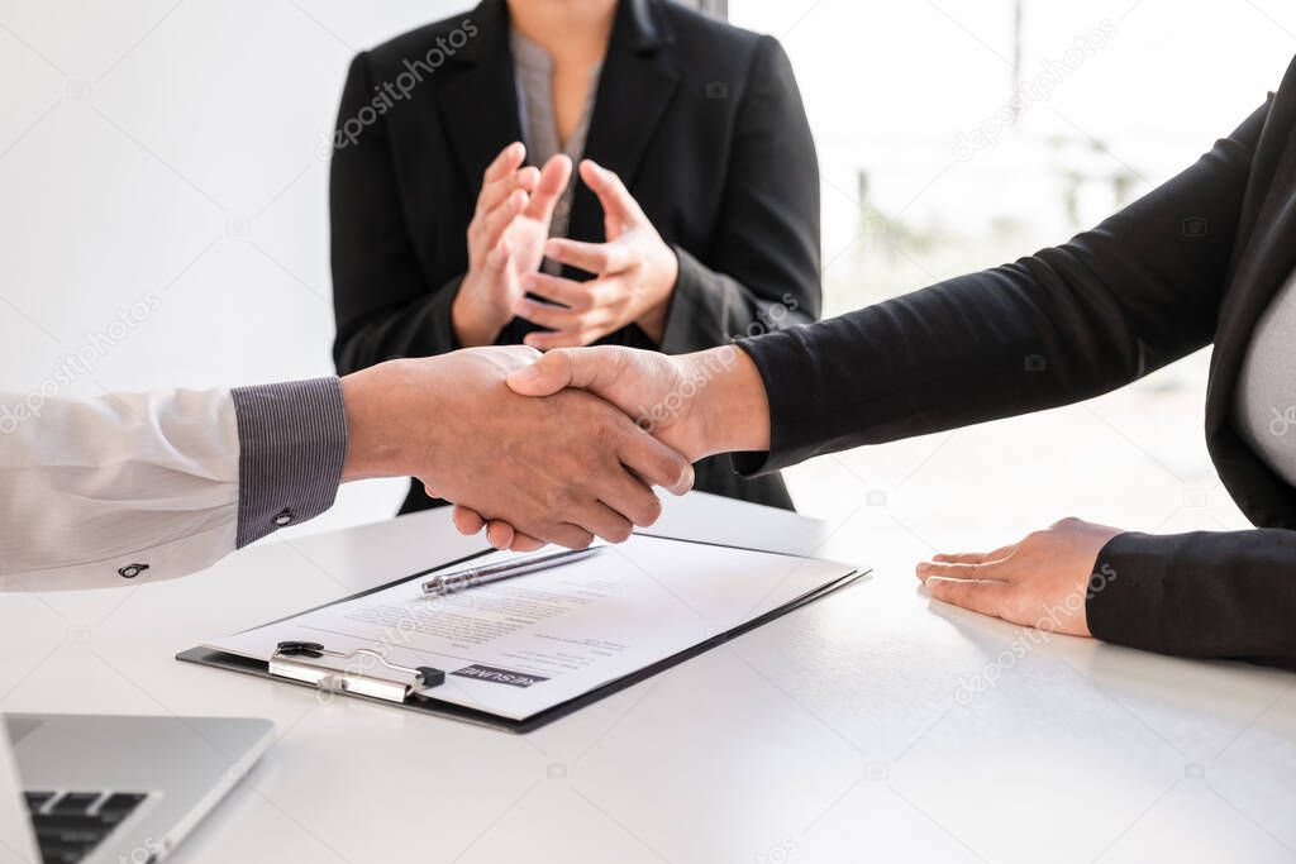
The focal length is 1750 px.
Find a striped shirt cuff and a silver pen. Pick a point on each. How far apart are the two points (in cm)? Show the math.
Striped shirt cuff: at (287, 453), depth ~ 91.0 cm
Silver pen: at (500, 572), depth ~ 94.7 cm
Gap across the image ~ 12.5 cm
Depth gap = 94.7 - 91.0 = 3.7 cm
Total distance = sqrt(gap across the image**2 + depth gap**2) = sqrt(12.5**2 + 3.7**2) = 13.0 cm
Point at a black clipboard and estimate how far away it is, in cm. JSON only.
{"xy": [476, 714], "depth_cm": 76.5}
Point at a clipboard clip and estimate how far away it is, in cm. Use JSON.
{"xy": [352, 677], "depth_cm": 79.5}
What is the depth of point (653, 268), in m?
1.277
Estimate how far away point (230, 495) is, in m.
0.892
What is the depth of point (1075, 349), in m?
1.061
